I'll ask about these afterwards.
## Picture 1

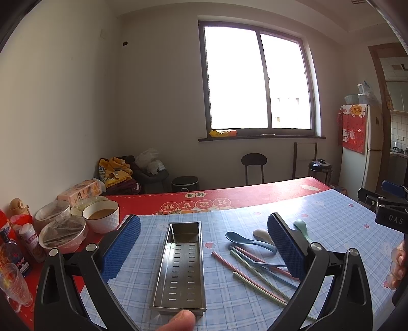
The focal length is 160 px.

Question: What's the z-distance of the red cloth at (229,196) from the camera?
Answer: 0.68 m.

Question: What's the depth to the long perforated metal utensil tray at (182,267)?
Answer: 0.31 m.

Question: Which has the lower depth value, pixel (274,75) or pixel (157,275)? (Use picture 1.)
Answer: Pixel (157,275).

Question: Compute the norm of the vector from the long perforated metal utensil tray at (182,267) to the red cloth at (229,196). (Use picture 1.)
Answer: 0.42 m.

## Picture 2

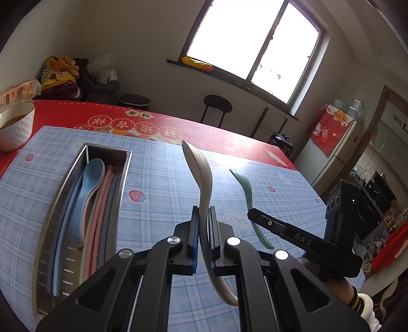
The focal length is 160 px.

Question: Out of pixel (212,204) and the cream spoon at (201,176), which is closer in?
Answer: The cream spoon at (201,176).

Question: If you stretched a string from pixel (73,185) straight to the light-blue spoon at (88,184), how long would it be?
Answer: 0.03 m.

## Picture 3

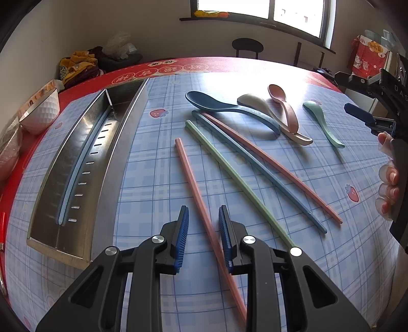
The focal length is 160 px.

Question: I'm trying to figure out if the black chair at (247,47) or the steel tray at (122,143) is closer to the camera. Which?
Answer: The steel tray.

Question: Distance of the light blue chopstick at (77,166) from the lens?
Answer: 0.16 m.

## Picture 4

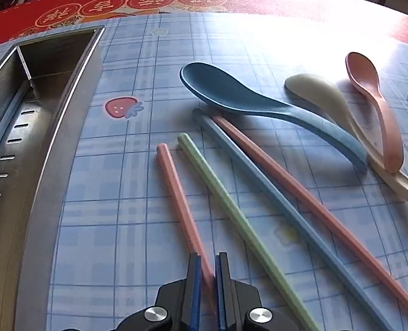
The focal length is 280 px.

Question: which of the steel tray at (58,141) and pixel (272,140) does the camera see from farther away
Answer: Pixel (272,140).

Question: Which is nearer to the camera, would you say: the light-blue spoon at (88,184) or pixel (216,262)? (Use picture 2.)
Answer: Pixel (216,262).

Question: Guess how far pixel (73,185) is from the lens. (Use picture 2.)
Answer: 0.18 m.

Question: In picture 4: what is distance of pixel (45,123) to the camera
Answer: 0.19 m.

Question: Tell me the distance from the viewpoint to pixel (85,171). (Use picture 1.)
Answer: 0.80 m.

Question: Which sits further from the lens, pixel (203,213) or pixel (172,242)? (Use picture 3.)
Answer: Pixel (203,213).

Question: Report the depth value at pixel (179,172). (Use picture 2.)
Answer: 0.32 m.

